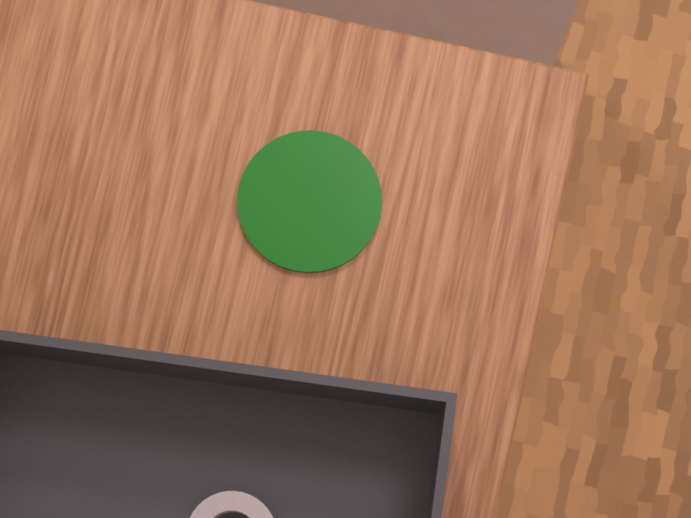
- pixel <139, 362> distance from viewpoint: 1.18 m
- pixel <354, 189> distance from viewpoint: 1.25 m
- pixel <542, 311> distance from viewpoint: 2.00 m
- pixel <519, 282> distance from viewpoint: 1.25 m
